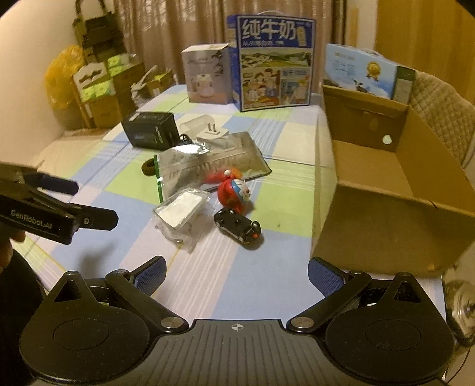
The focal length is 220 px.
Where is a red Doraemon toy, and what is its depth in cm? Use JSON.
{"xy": [233, 191], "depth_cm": 30.3}
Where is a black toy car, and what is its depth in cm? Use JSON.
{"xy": [238, 225], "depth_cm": 28.8}
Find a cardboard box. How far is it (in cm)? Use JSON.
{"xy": [401, 210], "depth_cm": 16.4}
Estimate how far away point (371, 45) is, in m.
0.52
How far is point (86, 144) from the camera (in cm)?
113.1
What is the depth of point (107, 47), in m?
1.35
